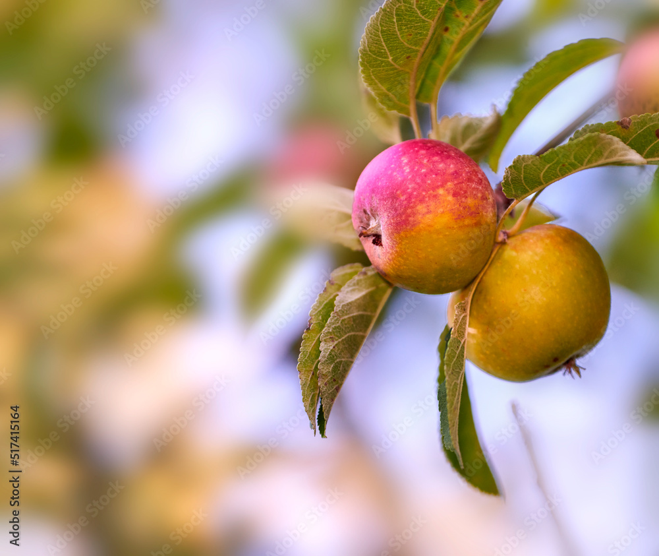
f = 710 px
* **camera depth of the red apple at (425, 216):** 259 millimetres
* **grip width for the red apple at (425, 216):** 58 millimetres
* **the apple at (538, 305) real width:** 65 millimetres
